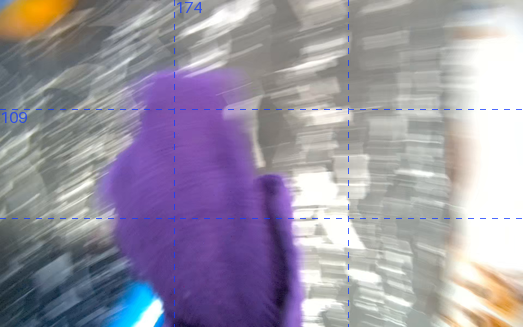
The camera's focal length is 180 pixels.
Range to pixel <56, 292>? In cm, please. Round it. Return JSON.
{"result_cm": 16}
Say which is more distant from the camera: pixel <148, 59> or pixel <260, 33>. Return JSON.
{"result": "pixel <260, 33>"}
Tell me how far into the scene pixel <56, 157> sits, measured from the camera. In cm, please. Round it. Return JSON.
{"result_cm": 15}
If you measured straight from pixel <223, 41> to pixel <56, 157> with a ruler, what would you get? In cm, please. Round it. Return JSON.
{"result_cm": 18}
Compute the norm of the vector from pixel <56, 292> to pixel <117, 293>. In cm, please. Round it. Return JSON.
{"result_cm": 5}
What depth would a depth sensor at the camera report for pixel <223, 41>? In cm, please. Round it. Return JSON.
{"result_cm": 18}
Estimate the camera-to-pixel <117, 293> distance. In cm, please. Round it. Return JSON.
{"result_cm": 17}
